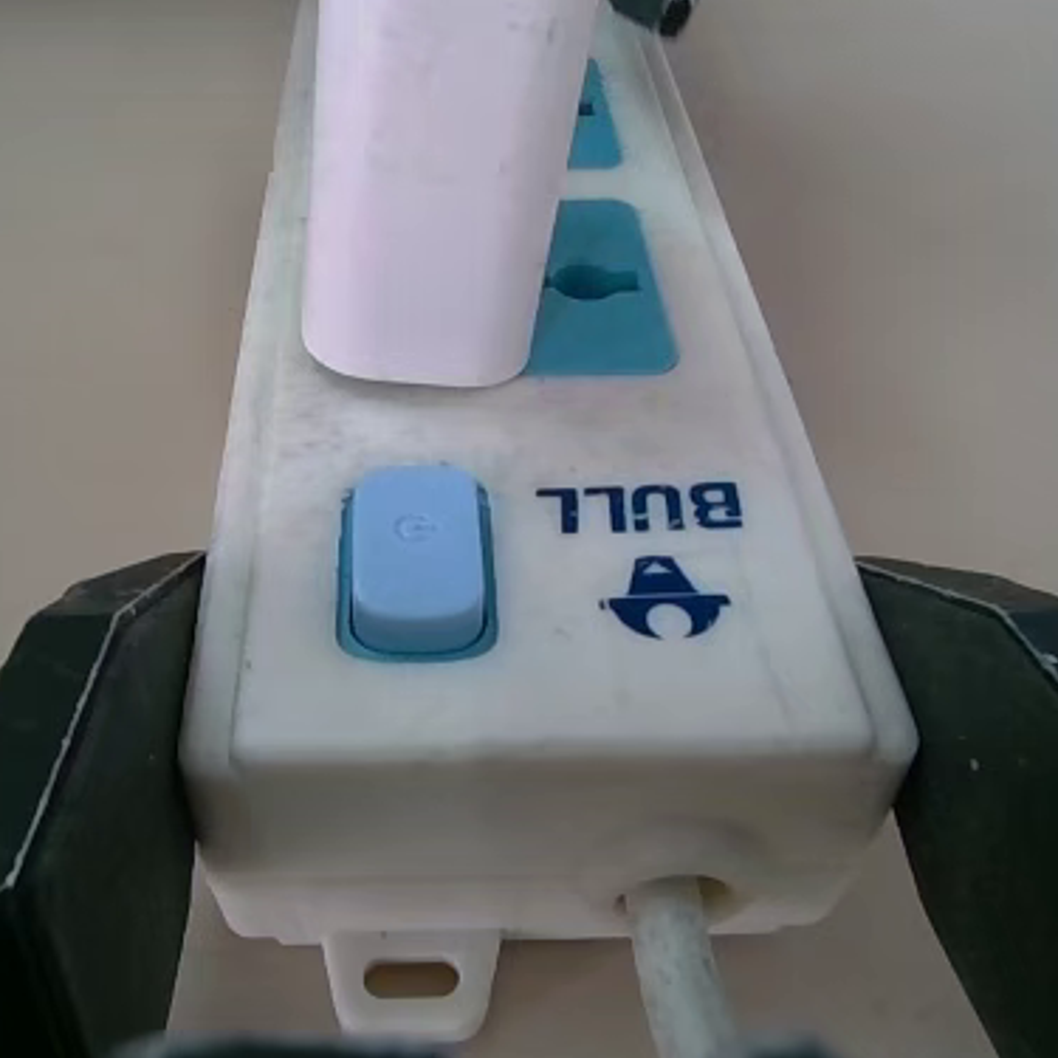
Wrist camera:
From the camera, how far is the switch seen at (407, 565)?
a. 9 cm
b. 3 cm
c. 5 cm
a. 9 cm
